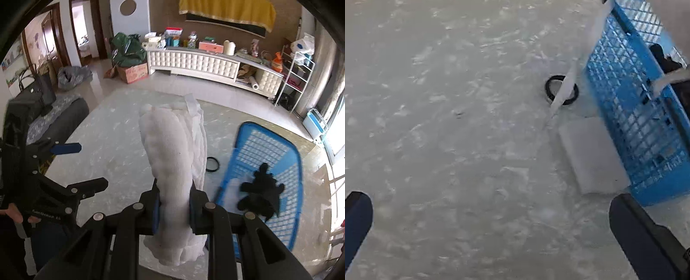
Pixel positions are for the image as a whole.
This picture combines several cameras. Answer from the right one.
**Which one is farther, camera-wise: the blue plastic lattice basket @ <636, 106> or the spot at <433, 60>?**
Probably the spot at <433, 60>.

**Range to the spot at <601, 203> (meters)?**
The camera is 0.294 meters from the spot at <601, 203>.

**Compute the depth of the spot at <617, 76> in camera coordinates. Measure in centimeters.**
It's roughly 30.1 centimeters from the lens.

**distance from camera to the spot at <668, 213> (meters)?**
About 0.305 meters from the camera.

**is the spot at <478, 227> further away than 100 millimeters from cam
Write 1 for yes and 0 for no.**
1

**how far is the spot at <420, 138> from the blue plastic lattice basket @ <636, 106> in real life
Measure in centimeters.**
I get 22.6 centimeters.

